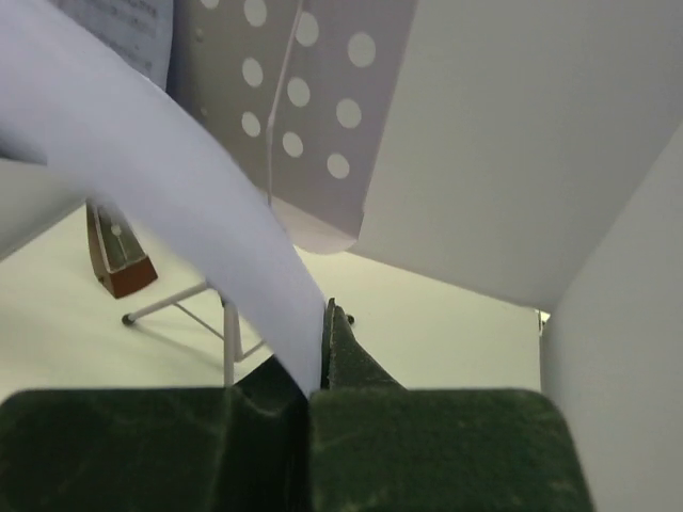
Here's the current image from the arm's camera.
Which one is farther, camera-wise: the spot at pixel (56, 317) or the spot at pixel (307, 136)? Answer: My answer is the spot at pixel (56, 317).
Estimate the distance between the camera and the spot at pixel (590, 397). (in inches) Answer: Maybe 25.6 inches.
Which is further into the scene, the spot at pixel (208, 300) or the spot at pixel (300, 150)? Answer: Looks like the spot at pixel (208, 300).
